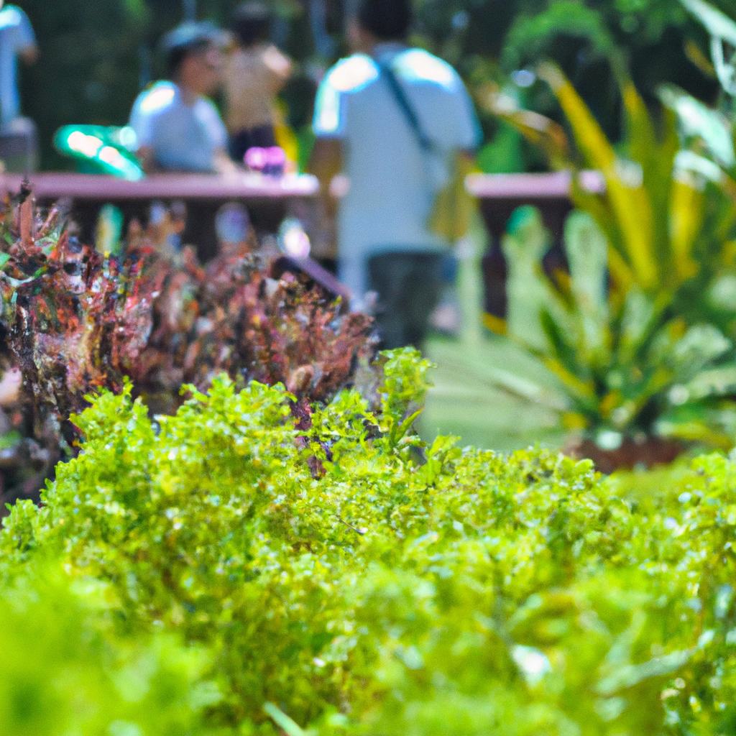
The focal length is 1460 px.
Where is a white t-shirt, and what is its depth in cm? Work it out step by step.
Pixel: (391, 149)
Edges: (360, 297), (404, 48)
Size in the image = √((404 - 360)² + (297 - 48)²) = 253 px
Physical size ≈ 81.1 cm
Depth = focal length · physical size / size in the image = 1460 · 81.1 / 253 = 468.0 cm
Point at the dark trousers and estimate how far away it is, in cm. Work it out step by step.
Pixel: (405, 295)
Edges: (399, 346), (408, 252)
Size in the image = √((408 - 399)² + (346 - 252)²) = 94 px
Physical size ≈ 30.8 cm
Depth = focal length · physical size / size in the image = 1460 · 30.8 / 94 = 478.4 cm
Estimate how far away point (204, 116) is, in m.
5.765
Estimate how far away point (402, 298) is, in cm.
474.0
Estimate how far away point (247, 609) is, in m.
2.432
